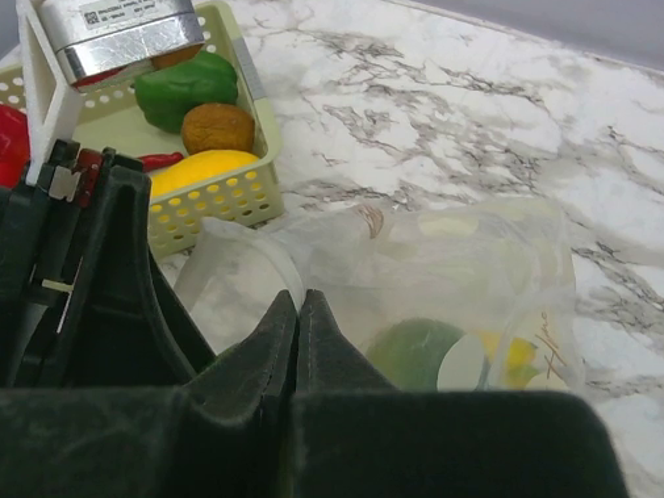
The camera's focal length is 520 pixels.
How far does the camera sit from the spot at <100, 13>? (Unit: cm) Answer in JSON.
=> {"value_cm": 14.3}
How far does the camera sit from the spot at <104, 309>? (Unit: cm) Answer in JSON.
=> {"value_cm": 13.7}
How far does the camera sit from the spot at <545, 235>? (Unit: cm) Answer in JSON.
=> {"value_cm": 38.9}
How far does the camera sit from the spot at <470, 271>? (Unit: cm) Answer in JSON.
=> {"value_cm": 37.9}
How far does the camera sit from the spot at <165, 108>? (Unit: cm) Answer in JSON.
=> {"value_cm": 45.9}
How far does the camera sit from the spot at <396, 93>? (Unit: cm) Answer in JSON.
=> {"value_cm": 49.7}
